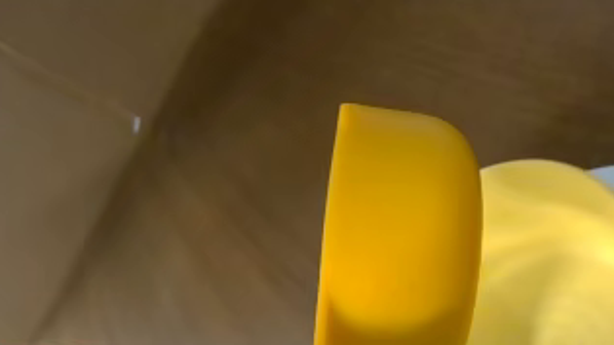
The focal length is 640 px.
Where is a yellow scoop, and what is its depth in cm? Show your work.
Location: (400, 254)
Edges: (320, 291), (471, 305)
Span in the image = sqrt((471 - 320)**2 + (305 - 291)**2) = 152 px
Real span ~ 2.9 cm
Depth = focal length * real span / span in the image = 640 * 2.9 / 152 = 12.2 cm
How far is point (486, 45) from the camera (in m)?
0.391
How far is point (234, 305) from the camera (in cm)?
51.3
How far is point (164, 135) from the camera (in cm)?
84.4
